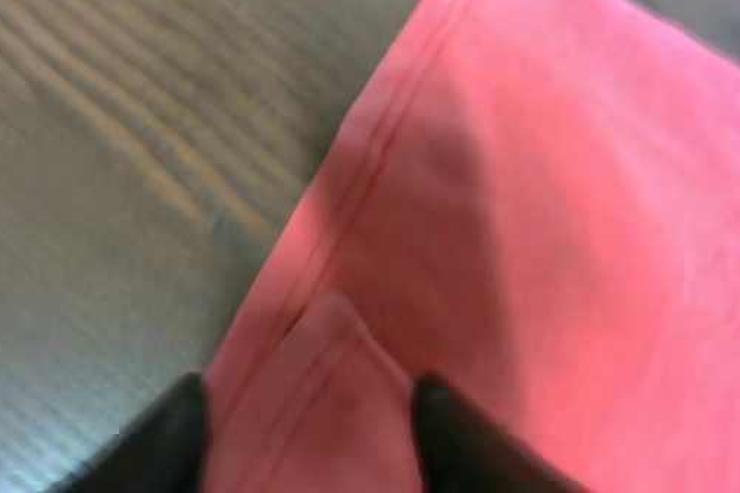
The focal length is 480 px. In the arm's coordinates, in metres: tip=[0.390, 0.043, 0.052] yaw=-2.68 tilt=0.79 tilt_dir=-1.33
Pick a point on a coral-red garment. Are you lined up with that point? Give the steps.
Coral-red garment: pixel (531, 228)
Spot straight below the gripper: (265, 391)
Gap right in the picture: about 0.104 m
Gap up in the picture: about 0.061 m
Picture right, in the arm's axes = (cos(yaw), sin(yaw)) = (cos(-2.68), sin(-2.68)) = (-0.895, -0.445)
Picture up, in the arm's axes = (-sin(yaw), cos(yaw)) = (0.445, -0.895)
Move = gap right * picture right + gap up * picture up = 0.104 * (-0.895, -0.445) + 0.061 * (0.445, -0.895) = (-0.066, -0.101) m
Target = tip + move = (0.390, 0.043) + (-0.066, -0.101) = (0.324, -0.058) m
Distance to move = sqrt((-0.066)^2 + (-0.101)^2) = 0.121 m
Lined up (within 0.02 m)? 0.121 >= 0.02, so no
